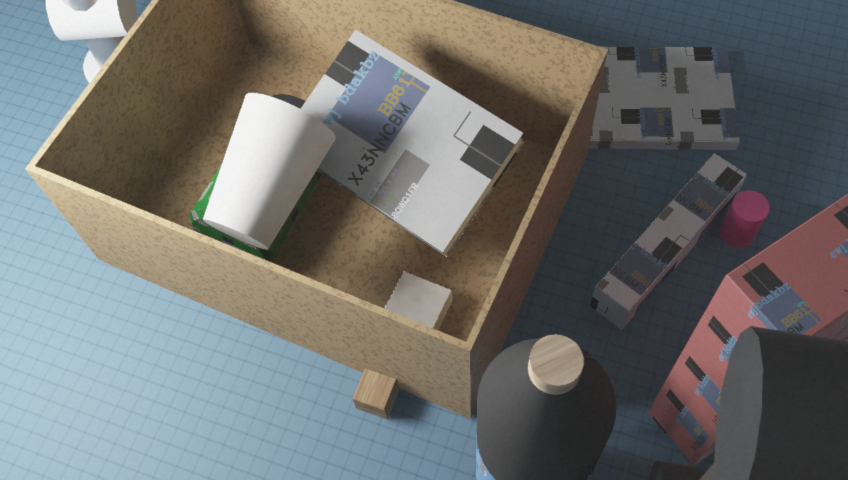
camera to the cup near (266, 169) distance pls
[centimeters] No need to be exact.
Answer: 74cm.
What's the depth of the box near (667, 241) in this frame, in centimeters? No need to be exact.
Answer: 84cm.
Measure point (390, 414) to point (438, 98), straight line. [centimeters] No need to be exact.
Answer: 28cm.
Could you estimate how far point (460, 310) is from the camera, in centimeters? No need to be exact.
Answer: 86cm.
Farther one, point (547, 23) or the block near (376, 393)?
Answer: Point (547, 23).
